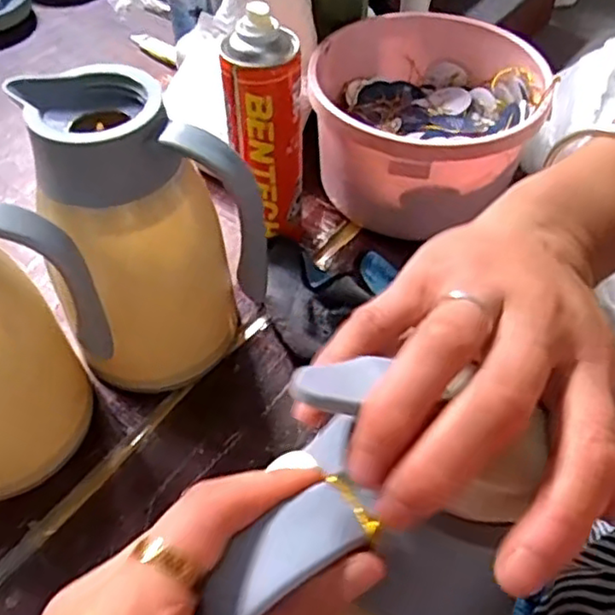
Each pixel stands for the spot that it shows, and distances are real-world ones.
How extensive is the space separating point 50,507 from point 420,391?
38.7 cm

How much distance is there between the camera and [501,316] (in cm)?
21.1

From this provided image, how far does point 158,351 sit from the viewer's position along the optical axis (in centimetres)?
52.1

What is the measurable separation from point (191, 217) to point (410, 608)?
0.308 metres

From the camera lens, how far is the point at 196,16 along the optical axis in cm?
82.0

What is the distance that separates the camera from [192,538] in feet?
0.610

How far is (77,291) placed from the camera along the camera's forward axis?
0.400 meters

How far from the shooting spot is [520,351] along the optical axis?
19.9 cm

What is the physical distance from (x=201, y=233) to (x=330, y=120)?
17.6cm

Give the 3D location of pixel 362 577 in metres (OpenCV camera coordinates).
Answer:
(0.017, 0.083, 0.200)

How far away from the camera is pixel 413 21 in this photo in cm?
66.8

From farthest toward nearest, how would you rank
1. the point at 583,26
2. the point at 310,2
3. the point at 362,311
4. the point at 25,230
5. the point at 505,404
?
the point at 583,26 → the point at 310,2 → the point at 25,230 → the point at 362,311 → the point at 505,404

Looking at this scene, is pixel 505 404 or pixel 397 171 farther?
pixel 397 171

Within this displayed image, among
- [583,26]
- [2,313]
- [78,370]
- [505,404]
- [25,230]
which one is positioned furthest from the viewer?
[583,26]

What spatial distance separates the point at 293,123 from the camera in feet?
1.760

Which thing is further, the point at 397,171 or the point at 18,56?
the point at 18,56

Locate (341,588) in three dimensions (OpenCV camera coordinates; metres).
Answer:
(0.010, 0.086, 0.199)

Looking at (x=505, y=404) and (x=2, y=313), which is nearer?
(x=505, y=404)

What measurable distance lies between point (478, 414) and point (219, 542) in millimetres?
84

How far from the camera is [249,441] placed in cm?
51.1

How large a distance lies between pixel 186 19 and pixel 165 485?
0.616 metres

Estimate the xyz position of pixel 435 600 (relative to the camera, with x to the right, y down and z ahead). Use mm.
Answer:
(43, 98, 218)

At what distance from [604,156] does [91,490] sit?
41.0 cm
